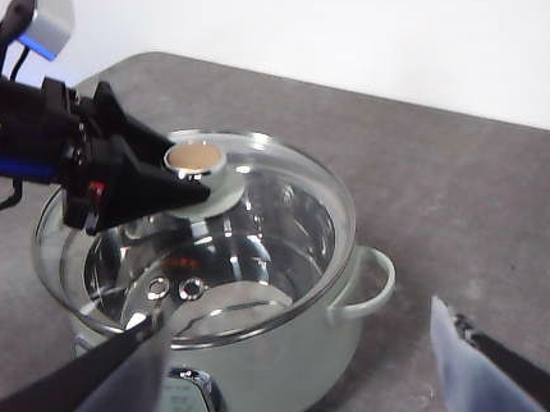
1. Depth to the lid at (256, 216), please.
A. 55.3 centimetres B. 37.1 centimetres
A. 55.3 centimetres
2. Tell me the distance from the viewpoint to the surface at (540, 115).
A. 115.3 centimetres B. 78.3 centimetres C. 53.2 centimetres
B. 78.3 centimetres
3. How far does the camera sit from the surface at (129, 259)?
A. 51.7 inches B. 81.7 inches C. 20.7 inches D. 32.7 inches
C. 20.7 inches
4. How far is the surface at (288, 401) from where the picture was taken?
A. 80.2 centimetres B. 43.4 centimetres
B. 43.4 centimetres
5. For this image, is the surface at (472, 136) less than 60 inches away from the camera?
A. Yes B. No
A. Yes
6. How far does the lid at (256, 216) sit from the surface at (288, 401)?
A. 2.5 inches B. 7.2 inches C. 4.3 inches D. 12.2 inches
B. 7.2 inches
